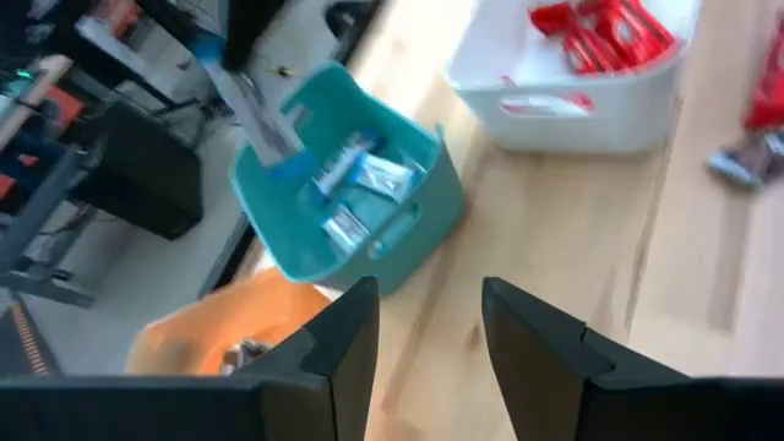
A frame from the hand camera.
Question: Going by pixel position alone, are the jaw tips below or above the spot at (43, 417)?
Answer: above

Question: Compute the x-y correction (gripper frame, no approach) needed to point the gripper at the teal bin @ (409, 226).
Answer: left by 0.1 cm, down by 3.5 cm

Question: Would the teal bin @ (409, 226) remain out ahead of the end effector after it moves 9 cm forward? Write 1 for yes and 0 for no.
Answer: 1

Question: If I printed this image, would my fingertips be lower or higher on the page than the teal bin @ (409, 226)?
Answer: lower

